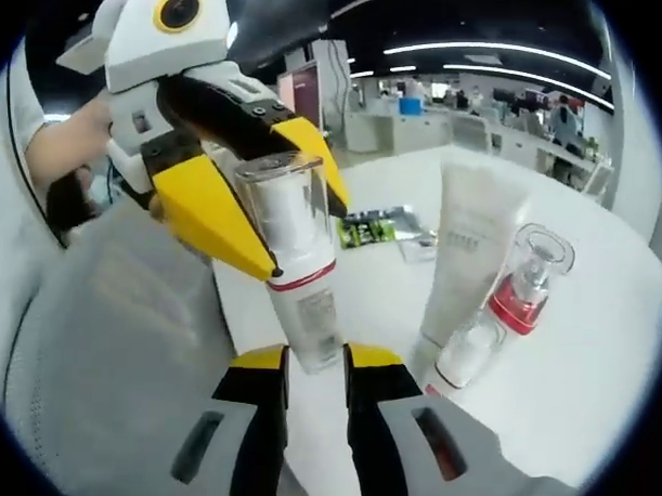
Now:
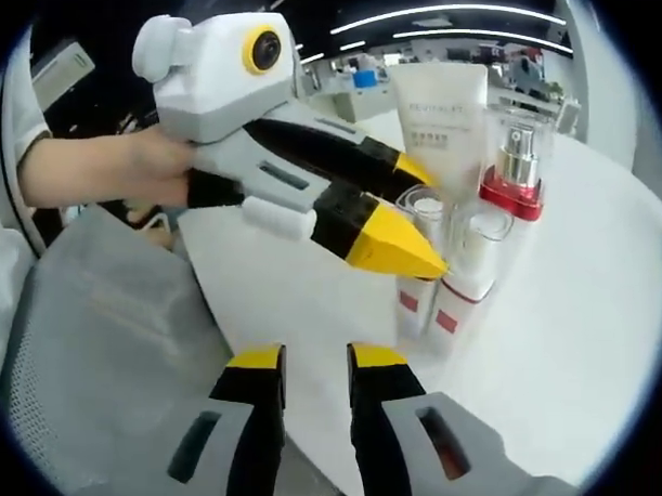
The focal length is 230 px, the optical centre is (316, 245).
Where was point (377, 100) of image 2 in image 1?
[419, 130]
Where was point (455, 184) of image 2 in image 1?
[472, 284]
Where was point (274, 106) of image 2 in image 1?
moved
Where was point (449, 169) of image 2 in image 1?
[470, 270]
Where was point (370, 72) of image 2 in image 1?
[416, 99]
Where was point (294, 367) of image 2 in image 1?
[296, 395]
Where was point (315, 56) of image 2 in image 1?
[365, 73]
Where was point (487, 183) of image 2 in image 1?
[497, 293]
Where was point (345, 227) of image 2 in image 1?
moved
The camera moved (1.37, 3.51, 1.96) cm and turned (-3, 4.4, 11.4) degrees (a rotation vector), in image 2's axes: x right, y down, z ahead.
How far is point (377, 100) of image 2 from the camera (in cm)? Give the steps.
Match in image 1: (419, 130)
Lens distortion: too large to triangulate
Estimated depth ≈ 229.8 cm
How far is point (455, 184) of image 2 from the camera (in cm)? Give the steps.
Match in image 1: (472, 284)
Lens distortion: too large to triangulate
Estimated depth ≈ 11.6 cm
